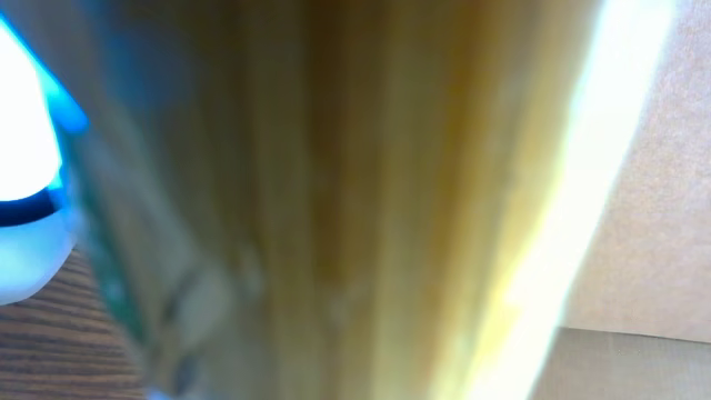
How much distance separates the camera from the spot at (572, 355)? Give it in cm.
~62.4 cm
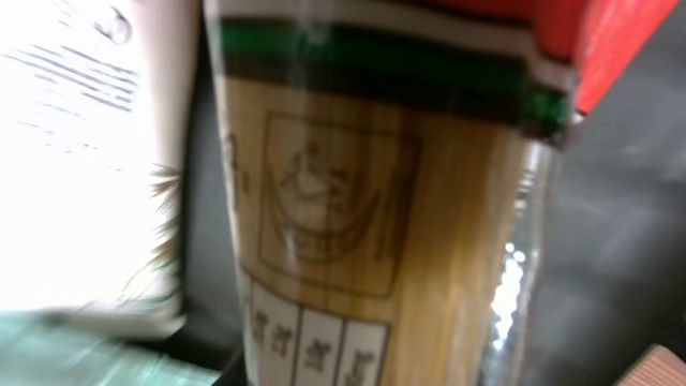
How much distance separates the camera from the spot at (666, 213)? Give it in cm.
~18.1 cm
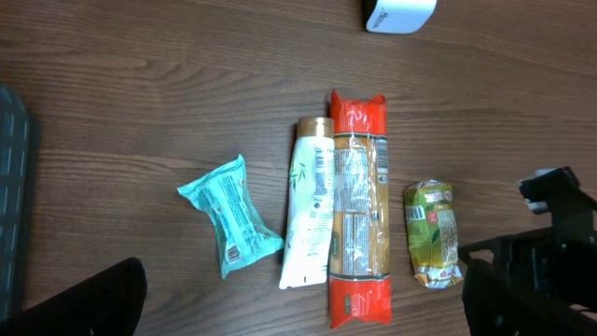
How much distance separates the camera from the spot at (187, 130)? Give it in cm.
~38.4 cm
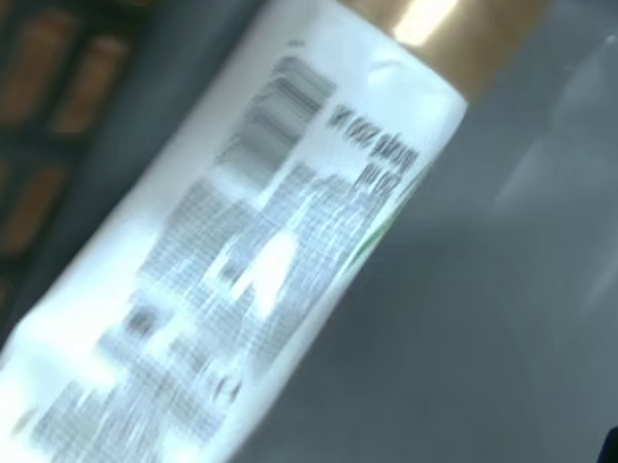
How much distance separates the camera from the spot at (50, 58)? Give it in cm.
~13.2 cm
